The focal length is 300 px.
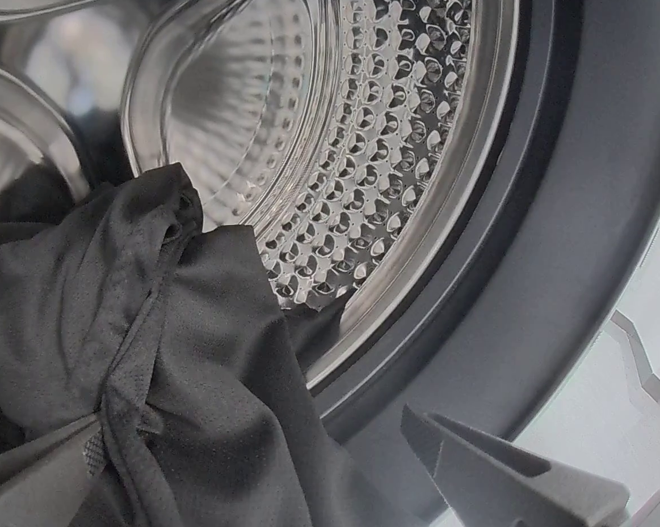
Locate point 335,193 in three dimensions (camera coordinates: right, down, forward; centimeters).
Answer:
(0.7, -7.4, 31.2)

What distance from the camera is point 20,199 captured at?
14.7cm

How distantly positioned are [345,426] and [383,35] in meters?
0.308

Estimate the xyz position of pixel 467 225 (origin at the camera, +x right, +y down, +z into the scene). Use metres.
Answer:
(0.060, -0.016, 0.126)

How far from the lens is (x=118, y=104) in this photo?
157 mm

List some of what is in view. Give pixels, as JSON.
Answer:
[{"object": "door seal", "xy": [618, 169]}]

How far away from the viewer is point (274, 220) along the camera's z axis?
0.347 meters

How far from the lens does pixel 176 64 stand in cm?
17.7

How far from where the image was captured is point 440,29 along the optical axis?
20.0 cm

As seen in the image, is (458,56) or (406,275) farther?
(458,56)

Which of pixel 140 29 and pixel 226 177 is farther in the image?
pixel 226 177

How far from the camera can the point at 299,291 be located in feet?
0.980

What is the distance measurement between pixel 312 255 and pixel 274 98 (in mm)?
200

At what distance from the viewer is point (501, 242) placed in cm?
11.7

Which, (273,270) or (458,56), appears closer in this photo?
(458,56)

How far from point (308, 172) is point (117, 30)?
241 millimetres

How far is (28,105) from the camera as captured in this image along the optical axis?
0.112 metres

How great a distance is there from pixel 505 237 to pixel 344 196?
20.4 cm
